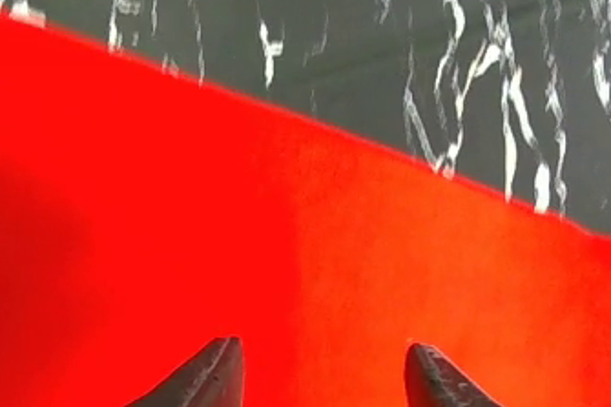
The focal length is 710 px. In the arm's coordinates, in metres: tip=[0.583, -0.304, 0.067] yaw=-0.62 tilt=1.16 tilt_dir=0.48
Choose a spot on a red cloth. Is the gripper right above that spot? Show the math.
Red cloth: pixel (93, 214)
Going straight down, the gripper lands at: (196, 357)
Error right in the image ~ -0.031 m
Error up in the image ~ 0.033 m
Image right, in the arm's axes = (cos(yaw), sin(yaw)) = (cos(-0.62), sin(-0.62)) = (0.814, -0.581)
Image up, in the arm's axes = (-sin(yaw), cos(yaw)) = (0.581, 0.814)
Move = error right * image right + error up * image up = -0.031 * (0.814, -0.581) + 0.033 * (0.581, 0.814) = (-0.006, 0.045) m
Target = tip + move = (0.583, -0.304) + (-0.006, 0.045) = (0.577, -0.259) m
Length of the move = sqrt((-0.006)**2 + 0.045**2) = 0.045 m
Lined up (within 0.02 m)? 0.045 >= 0.02, so no
